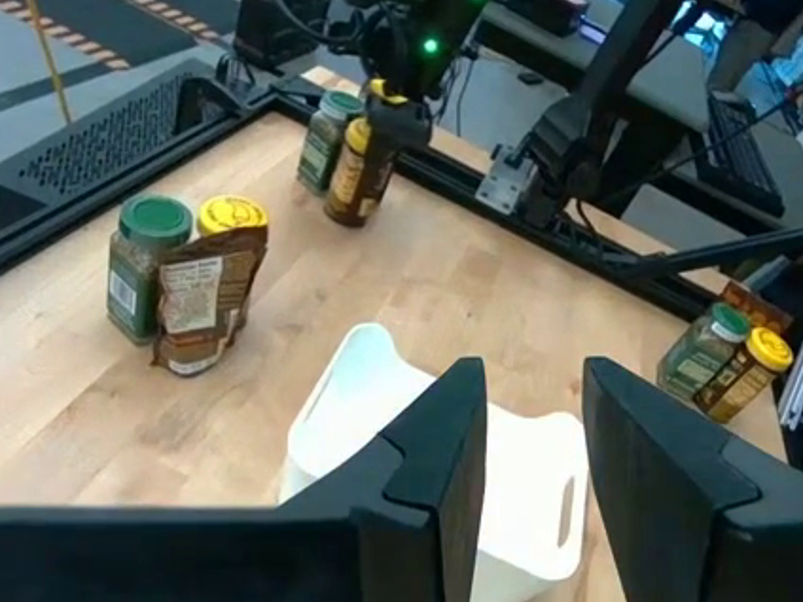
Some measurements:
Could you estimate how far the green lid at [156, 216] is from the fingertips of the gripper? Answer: 0.381 m
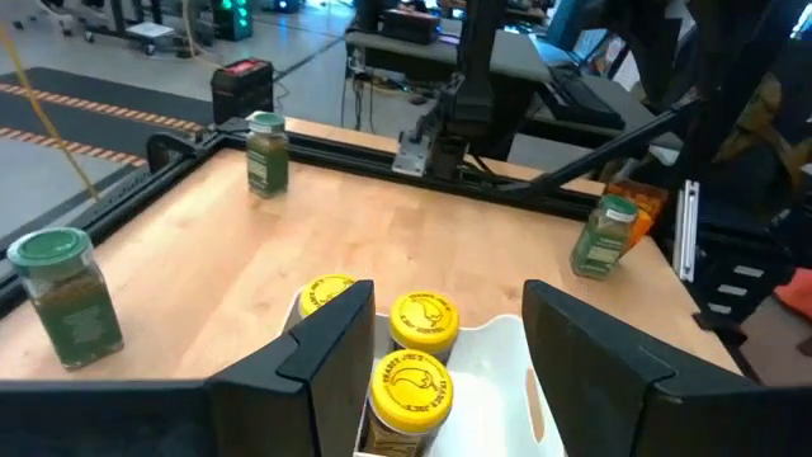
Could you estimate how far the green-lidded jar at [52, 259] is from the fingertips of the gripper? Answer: 0.301 m
